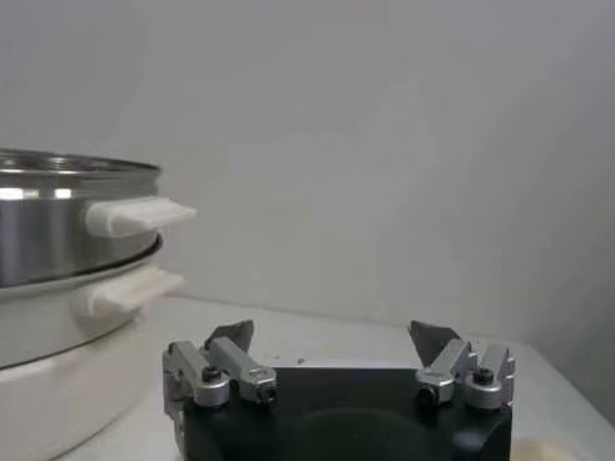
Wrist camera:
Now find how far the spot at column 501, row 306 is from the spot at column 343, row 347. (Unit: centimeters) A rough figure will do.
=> approximately 24 centimeters
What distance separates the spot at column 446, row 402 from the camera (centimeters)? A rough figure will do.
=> approximately 15 centimeters
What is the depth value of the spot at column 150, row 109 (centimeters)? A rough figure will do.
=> approximately 63 centimeters
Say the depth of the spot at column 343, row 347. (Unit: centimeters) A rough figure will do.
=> approximately 56 centimeters
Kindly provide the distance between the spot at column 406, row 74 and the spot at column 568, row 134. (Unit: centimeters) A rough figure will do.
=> approximately 23 centimeters
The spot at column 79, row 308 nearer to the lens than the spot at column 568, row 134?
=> yes
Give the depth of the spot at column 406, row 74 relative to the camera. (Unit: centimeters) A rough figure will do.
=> approximately 56 centimeters
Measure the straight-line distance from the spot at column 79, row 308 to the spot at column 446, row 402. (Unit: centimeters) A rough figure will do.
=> approximately 25 centimeters
